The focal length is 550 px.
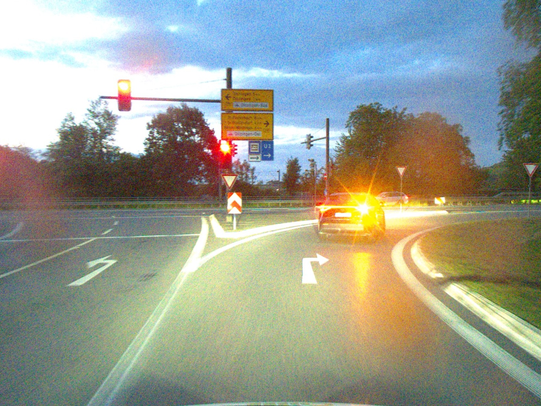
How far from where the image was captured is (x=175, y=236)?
19973mm

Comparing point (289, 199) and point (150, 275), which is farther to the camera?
point (289, 199)

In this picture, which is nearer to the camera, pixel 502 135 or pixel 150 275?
pixel 150 275

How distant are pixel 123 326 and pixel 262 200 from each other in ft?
182

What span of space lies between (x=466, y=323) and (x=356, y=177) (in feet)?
215

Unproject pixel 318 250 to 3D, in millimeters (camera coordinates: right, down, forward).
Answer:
(1341, 1273, 15328)

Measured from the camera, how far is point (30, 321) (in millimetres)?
6898

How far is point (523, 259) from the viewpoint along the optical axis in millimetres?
14265

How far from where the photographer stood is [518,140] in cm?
1739

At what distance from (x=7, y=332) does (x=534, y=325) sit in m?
6.10

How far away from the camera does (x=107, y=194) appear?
200 feet

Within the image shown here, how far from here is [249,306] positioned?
25.4 ft

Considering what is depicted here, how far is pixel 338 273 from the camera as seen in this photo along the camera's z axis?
10.9m

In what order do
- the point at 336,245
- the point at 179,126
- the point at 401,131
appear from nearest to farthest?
1. the point at 336,245
2. the point at 179,126
3. the point at 401,131

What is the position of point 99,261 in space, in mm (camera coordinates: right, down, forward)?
(-4179, 1357, 13301)

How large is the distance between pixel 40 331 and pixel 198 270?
5.02m

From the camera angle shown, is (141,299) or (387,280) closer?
(141,299)

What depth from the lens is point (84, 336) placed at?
6089 mm

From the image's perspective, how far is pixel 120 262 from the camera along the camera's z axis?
12908mm

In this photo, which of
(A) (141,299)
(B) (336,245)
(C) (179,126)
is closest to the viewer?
(A) (141,299)

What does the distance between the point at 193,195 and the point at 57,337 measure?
58412 mm

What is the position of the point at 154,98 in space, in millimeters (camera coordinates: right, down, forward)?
(-5456, -4644, 25498)

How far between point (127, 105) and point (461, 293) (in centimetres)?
1966
